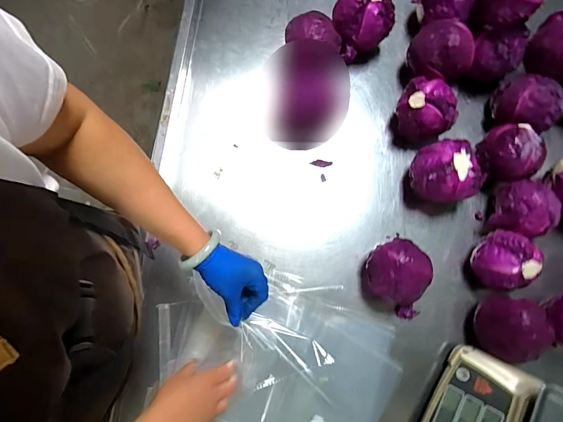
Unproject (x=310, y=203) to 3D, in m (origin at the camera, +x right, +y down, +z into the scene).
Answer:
(0.059, -0.016, 0.693)

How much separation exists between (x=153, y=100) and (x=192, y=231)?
1.184 meters

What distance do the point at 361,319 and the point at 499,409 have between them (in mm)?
249

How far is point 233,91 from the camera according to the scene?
72.2 cm

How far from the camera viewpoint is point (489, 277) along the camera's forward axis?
0.612m

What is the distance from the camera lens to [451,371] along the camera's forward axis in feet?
1.994

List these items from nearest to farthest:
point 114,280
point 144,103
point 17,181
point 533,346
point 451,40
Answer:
point 17,181 < point 114,280 < point 533,346 < point 451,40 < point 144,103

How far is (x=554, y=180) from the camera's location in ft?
2.132

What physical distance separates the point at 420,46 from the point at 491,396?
637 millimetres

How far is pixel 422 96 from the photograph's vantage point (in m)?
0.636

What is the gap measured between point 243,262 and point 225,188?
23.6cm

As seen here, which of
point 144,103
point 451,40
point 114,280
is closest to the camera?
point 114,280

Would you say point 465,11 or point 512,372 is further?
point 465,11

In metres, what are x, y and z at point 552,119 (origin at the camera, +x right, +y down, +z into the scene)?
(0.498, -0.169, 0.641)

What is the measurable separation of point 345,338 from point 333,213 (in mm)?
234

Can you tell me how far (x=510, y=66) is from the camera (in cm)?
69.6

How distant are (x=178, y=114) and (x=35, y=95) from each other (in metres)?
0.428

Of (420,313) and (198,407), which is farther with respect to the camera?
(420,313)

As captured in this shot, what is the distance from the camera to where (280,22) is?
756 mm

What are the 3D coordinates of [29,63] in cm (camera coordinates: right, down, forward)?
(-19.6, -11.5, 27.2)

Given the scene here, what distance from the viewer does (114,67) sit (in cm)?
151.0

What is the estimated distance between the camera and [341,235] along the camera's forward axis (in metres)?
0.674

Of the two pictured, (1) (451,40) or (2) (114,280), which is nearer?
(2) (114,280)
